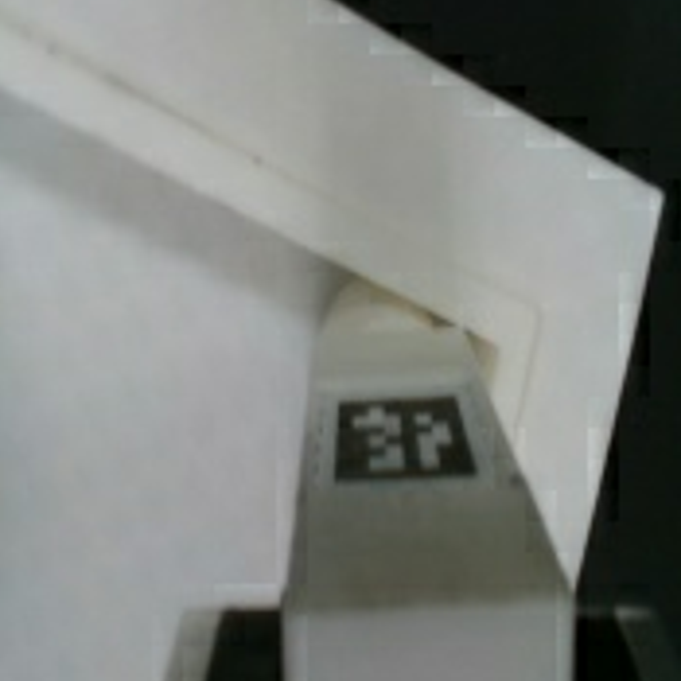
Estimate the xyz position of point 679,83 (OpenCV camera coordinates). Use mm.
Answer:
(85, -36, 151)

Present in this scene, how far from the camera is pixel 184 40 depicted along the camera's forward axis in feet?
0.394

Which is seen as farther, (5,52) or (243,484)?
(243,484)

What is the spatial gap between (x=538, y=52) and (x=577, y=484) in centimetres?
6.0

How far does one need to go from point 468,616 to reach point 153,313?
0.111 meters

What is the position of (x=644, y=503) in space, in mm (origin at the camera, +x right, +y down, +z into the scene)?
(85, 26, 169)

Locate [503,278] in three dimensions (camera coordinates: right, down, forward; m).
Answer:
(0.035, -0.007, 0.129)

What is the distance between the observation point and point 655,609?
0.571 feet

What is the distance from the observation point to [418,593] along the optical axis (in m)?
0.064

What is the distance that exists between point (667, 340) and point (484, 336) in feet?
0.212

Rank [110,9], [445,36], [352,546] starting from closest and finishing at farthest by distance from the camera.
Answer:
[352,546]
[110,9]
[445,36]

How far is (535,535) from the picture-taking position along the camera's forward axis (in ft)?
0.230

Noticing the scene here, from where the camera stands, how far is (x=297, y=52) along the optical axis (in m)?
0.121

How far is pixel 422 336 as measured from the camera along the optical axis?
0.424ft

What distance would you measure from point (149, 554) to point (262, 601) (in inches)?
1.19

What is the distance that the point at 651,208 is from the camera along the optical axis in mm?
128

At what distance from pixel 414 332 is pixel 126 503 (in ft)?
0.266

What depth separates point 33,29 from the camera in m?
0.119

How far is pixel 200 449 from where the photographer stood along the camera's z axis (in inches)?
6.33

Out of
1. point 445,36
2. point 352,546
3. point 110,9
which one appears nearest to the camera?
point 352,546

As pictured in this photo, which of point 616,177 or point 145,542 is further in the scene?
point 145,542

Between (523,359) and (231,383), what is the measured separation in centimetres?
7.3
